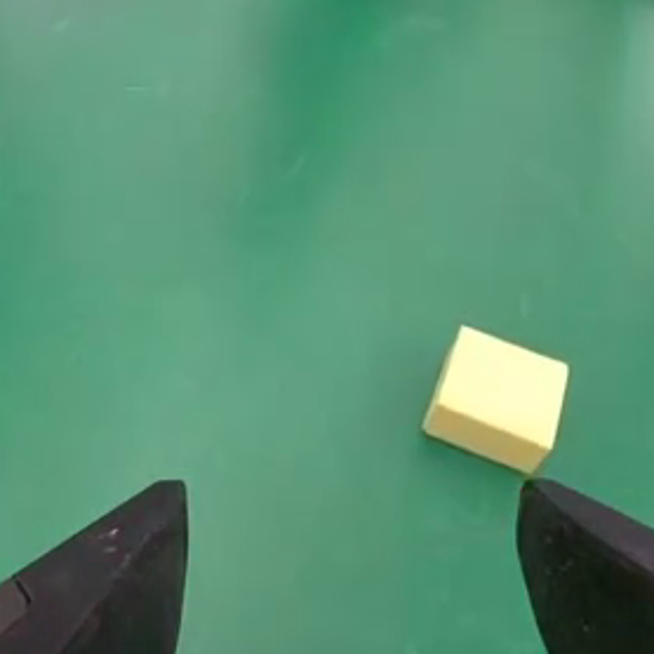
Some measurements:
Looking at the picture, what's the actual width of the tan block? Use cm. A rough figure will do.
3

